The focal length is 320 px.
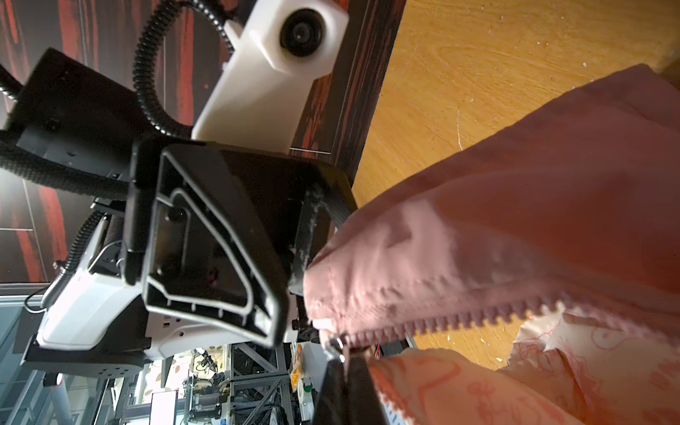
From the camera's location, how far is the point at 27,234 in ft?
2.116

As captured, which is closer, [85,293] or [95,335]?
[85,293]

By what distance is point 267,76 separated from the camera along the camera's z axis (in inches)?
5.77

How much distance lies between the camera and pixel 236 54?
139 mm

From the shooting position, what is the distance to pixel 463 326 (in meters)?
0.096

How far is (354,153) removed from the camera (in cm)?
74.8

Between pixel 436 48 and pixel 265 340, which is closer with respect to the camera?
pixel 265 340

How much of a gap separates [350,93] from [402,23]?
0.560ft

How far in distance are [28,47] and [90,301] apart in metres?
0.450

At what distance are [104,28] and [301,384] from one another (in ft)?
2.699

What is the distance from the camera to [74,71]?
165 millimetres

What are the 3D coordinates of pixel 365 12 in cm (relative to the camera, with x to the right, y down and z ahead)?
(4.9, -35.7, 59.1)

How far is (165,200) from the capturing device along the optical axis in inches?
5.02

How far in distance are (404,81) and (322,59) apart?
0.414 meters

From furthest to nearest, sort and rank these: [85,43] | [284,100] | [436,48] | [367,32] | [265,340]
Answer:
[367,32], [85,43], [436,48], [284,100], [265,340]

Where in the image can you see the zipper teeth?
(472,315)

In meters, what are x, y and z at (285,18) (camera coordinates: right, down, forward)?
(-0.022, -0.076, 0.130)

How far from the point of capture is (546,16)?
0.959 ft
